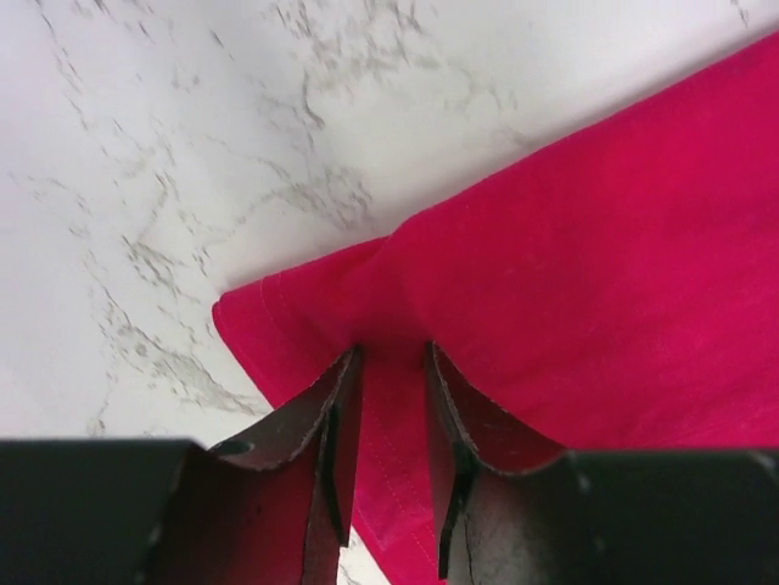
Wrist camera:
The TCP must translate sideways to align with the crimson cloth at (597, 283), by 0.06 m right.
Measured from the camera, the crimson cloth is 0.14 m away.
